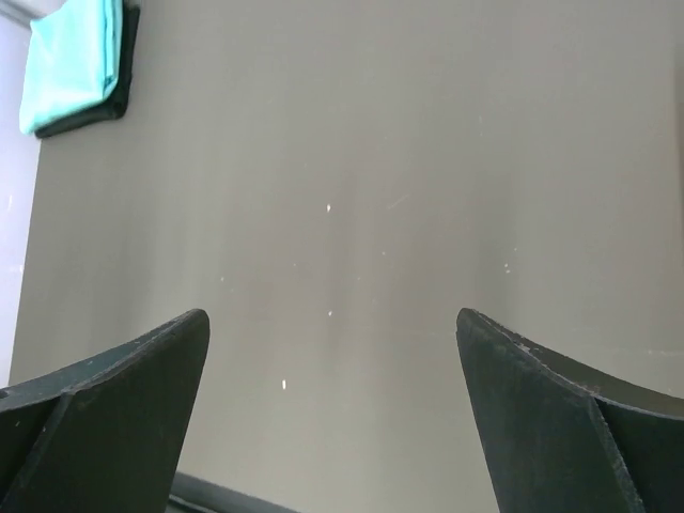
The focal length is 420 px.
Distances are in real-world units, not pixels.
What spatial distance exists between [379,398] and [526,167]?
0.238 metres

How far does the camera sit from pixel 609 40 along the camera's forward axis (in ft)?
1.084

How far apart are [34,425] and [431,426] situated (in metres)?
0.338

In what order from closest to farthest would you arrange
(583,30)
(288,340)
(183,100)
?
1. (583,30)
2. (288,340)
3. (183,100)

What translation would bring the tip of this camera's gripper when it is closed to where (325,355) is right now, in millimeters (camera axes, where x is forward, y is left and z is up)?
(263, 12, -74)

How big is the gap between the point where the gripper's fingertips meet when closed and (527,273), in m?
0.243

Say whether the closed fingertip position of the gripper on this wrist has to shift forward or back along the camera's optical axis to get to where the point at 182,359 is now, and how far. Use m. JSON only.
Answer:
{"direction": "back", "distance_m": 0.025}

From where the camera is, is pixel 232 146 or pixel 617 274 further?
pixel 232 146

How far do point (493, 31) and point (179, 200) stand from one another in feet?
1.331

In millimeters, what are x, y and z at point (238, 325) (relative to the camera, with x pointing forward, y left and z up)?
(468, 115, -73)

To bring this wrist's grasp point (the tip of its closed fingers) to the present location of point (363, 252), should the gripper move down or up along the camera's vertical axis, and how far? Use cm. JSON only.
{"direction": "up", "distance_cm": 2.7}

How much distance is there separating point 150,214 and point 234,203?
0.492ft

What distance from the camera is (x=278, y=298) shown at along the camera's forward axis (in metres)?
0.447

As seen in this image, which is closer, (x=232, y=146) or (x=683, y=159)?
(x=683, y=159)

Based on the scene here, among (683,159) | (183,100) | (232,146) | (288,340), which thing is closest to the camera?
(683,159)

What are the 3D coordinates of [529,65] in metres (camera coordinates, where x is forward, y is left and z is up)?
(0.357, -0.161, 0.167)

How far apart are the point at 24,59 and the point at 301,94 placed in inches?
25.13

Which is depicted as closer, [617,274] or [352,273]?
[617,274]

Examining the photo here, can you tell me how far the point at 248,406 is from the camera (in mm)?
447

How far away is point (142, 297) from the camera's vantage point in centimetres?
54.9

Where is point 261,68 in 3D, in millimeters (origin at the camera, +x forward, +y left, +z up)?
(503, 97, 231)

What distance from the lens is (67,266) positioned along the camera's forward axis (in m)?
0.639

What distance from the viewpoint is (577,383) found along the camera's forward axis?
0.084 meters

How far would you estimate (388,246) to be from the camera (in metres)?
0.396

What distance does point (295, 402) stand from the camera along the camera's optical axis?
1.382 feet

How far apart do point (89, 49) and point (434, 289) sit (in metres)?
0.609

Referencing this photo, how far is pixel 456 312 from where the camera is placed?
35.8cm
